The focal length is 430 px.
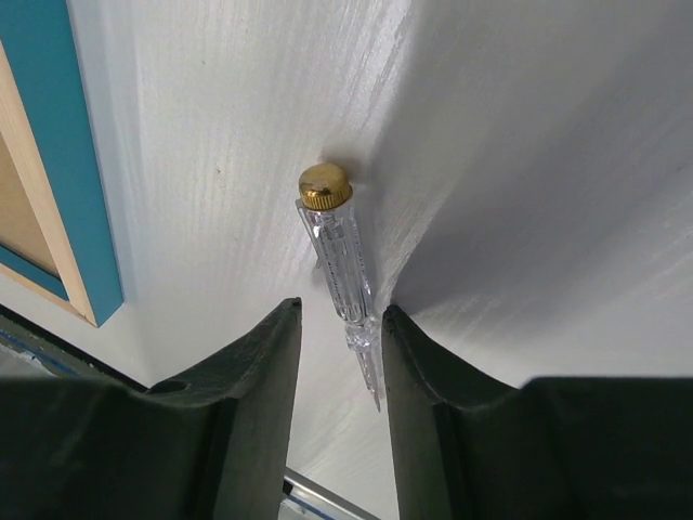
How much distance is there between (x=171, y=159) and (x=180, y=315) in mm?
115

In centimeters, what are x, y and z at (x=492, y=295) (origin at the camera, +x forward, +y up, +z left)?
(12.7, -1.1, -4.3)

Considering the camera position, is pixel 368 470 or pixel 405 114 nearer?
pixel 405 114

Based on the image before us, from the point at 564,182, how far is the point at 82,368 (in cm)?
45.1

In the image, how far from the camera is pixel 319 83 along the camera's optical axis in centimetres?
10.0

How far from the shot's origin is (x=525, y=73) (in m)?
0.081

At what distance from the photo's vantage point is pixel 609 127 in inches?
3.23

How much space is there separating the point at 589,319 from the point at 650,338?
0.053 ft

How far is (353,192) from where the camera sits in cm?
11.9

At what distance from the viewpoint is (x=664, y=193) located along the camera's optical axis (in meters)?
0.087

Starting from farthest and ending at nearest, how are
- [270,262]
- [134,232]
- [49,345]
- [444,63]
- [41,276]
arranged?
[49,345], [41,276], [134,232], [270,262], [444,63]

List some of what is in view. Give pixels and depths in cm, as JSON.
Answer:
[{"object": "screwdriver", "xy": [334, 244], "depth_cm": 11.8}]

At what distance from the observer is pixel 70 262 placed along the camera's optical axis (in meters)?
0.185

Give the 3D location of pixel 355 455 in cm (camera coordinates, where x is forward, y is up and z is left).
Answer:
(28.4, -13.2, -0.5)

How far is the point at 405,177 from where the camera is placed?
10.9 centimetres

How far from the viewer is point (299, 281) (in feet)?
0.531

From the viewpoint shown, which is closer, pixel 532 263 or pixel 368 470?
pixel 532 263

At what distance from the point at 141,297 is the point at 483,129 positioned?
20.9 cm
